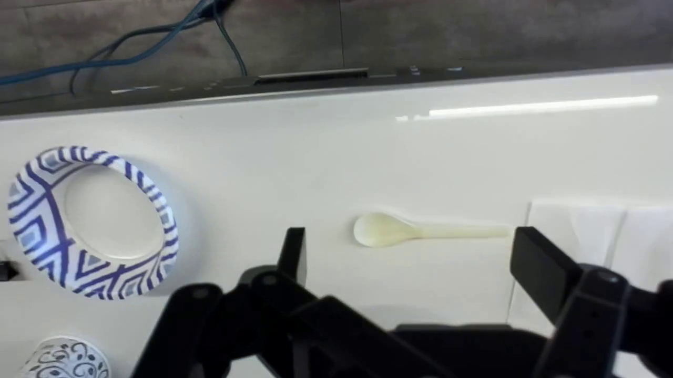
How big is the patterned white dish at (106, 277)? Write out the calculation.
True size: about 14.8 cm
Edge pixels: (25, 165), (161, 280)
Size in pixels = sqrt((161 - 25)^2 + (280 - 165)^2) = 178 px
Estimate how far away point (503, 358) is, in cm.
8.6
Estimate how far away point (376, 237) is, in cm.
36.6
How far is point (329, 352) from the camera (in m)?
0.084
